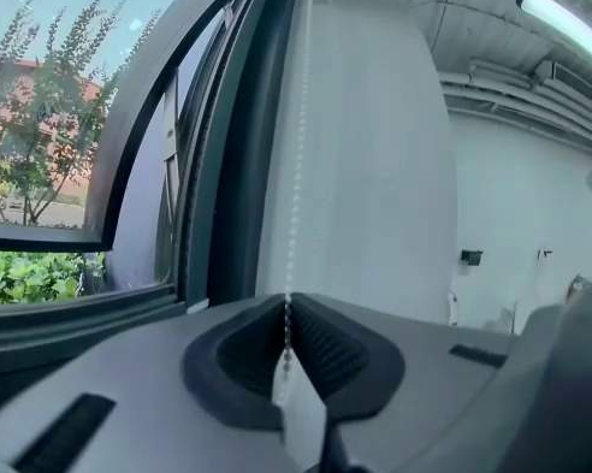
How far into the scene is the spot at (220,142), counting from the camera (millimeters)? 176 millimeters
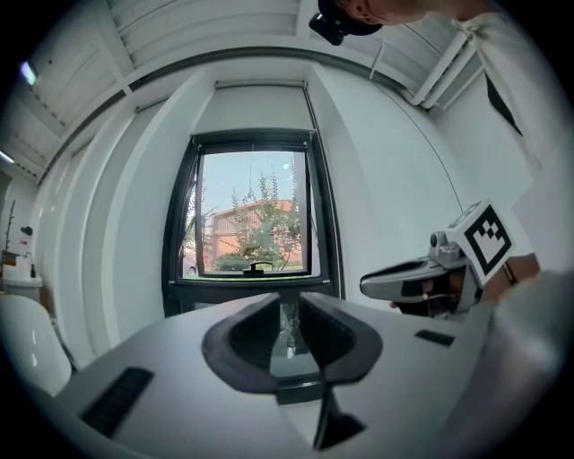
How far into the scene is the spot at (396,172), counting from the camera (millimeters)? 407 millimeters
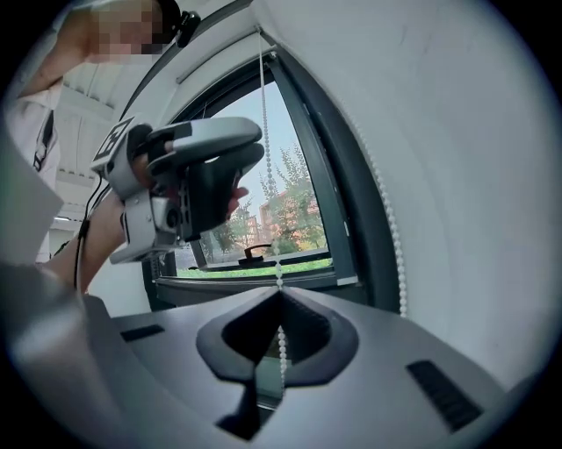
How far into the scene is the spot at (313,245), counting from the camera (millimeters)? 450 millimeters
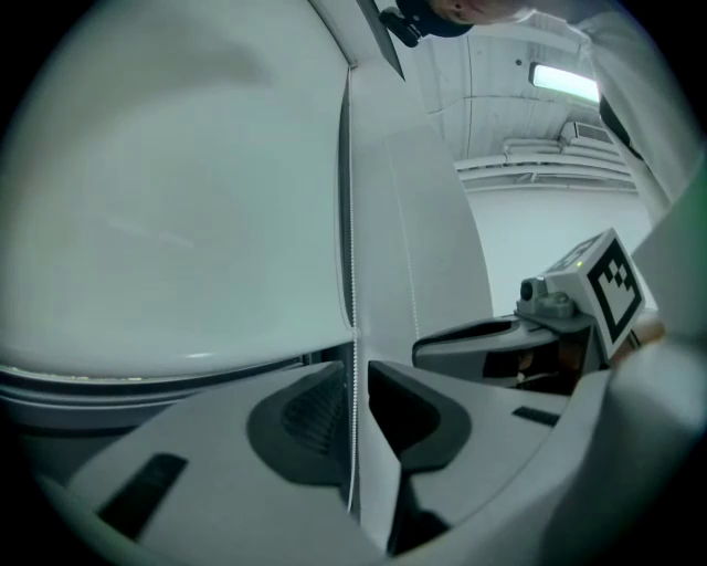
How far into the scene is the spot at (333,240), counting from the camera (millimeters)? 288 millimeters
